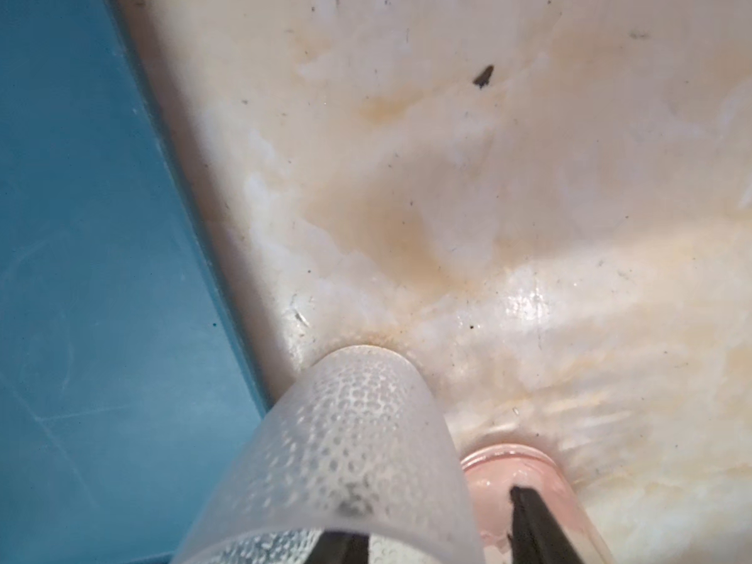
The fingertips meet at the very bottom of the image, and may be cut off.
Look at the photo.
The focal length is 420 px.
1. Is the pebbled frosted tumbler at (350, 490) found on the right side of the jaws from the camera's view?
no
